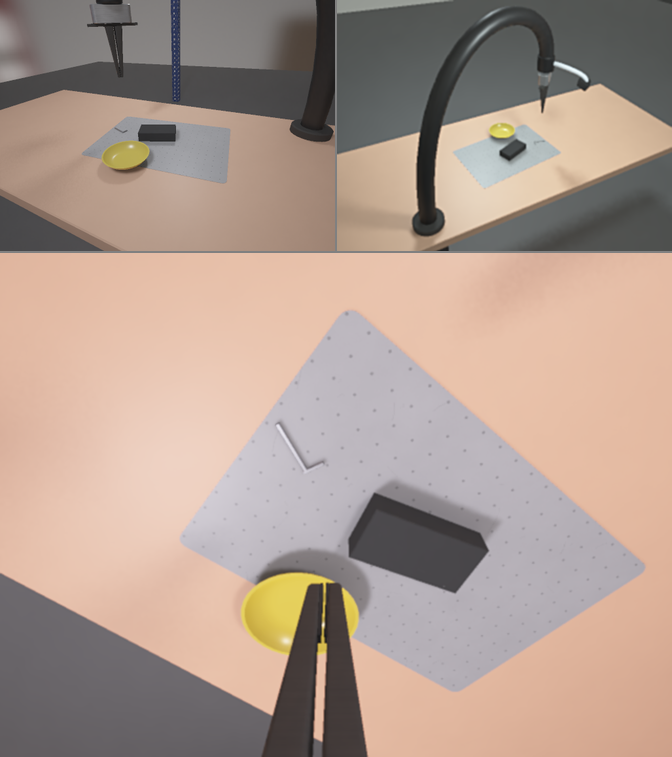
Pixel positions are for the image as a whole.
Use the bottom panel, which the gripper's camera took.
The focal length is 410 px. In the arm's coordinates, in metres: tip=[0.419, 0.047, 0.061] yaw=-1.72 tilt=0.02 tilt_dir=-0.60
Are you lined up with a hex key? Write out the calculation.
Hex key: at (295, 451)
Where the gripper would land: (330, 440)
Offset right in the image ≈ -0.024 m
Offset up in the image ≈ -0.006 m
Image right, in the arm's axes = (cos(yaw), sin(yaw)) = (cos(-1.72), sin(-1.72)) = (-0.149, -0.989)
Image up, in the arm's axes = (-sin(yaw), cos(yaw)) = (0.989, -0.149)
Move = offset right × image right + offset up × image up = -0.024 × (-0.149, -0.989) + (-0.006) × (0.989, -0.149) = (-0.002, 0.025) m
Target = tip + move = (0.419, 0.047) + (-0.002, 0.025) = (0.417, 0.072) m
Distance to move = √((-0.002)² + 0.025²) = 0.025 m
Lined up (within 0.02 m)? 0.025 ≥ 0.02, so no
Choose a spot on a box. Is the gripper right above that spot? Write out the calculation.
Box: at (416, 544)
Where the gripper would land: (330, 440)
Offset right in the image ≈ 0.061 m
Offset up in the image ≈ -0.074 m
Image right, in the arm's axes = (cos(yaw), sin(yaw)) = (cos(-1.72), sin(-1.72)) = (-0.149, -0.989)
Image up, in the arm's axes = (-sin(yaw), cos(yaw)) = (0.989, -0.149)
Move = offset right × image right + offset up × image up = 0.061 × (-0.149, -0.989) + (-0.074) × (0.989, -0.149) = (-0.082, -0.049) m
Target = tip + move = (0.419, 0.047) + (-0.082, -0.049) = (0.337, -0.002) m
Distance to move = √((-0.082)² + (-0.049)²) = 0.096 m
Lined up (within 0.02 m)? 0.096 ≥ 0.02, so no
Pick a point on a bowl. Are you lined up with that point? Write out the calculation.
Bowl: at (283, 608)
Where the gripper would land: (330, 440)
Offset right in the image ≈ -0.050 m
Offset up in the image ≈ -0.157 m
Image right, in the arm's axes = (cos(yaw), sin(yaw)) = (cos(-1.72), sin(-1.72)) = (-0.149, -0.989)
Image up, in the arm's axes = (-sin(yaw), cos(yaw)) = (0.989, -0.149)
Move = offset right × image right + offset up × image up = -0.050 × (-0.149, -0.989) + (-0.157) × (0.989, -0.149) = (-0.148, 0.073) m
Target = tip + move = (0.419, 0.047) + (-0.148, 0.073) = (0.271, 0.120) m
Distance to move = √((-0.148)² + 0.073²) = 0.165 m
Lined up (within 0.02 m)? 0.165 ≥ 0.02, so no
